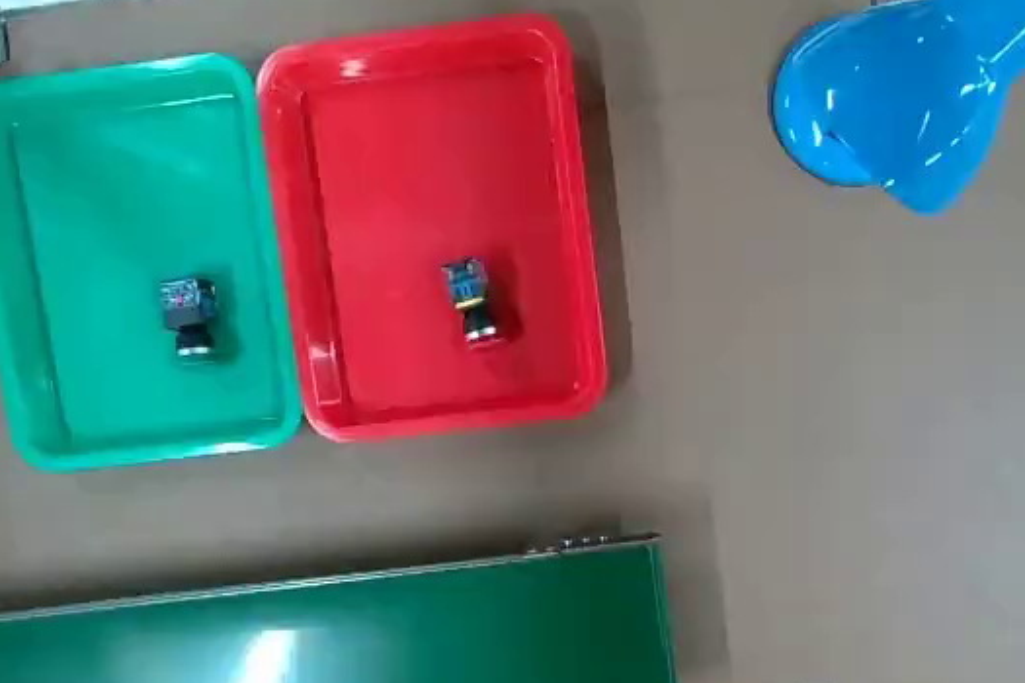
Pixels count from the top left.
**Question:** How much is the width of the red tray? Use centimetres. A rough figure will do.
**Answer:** 26 centimetres

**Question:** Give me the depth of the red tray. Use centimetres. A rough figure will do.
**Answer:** 65 centimetres

